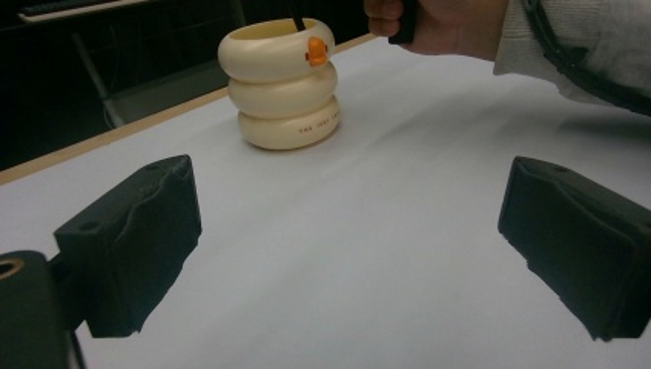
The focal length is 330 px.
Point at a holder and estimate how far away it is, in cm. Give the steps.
Pixel: (281, 83)
Edges: (227, 89), (336, 80)
Size in the image = √((336 − 227)² + (89 − 80)²) = 109 px
Actual size ≈ 9.6 cm
Distance = focal length × actual size / size in the image = 330 × 9.6 / 109 = 29.1 cm
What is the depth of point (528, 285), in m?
0.17
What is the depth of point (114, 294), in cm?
6.4
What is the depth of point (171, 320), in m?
0.18
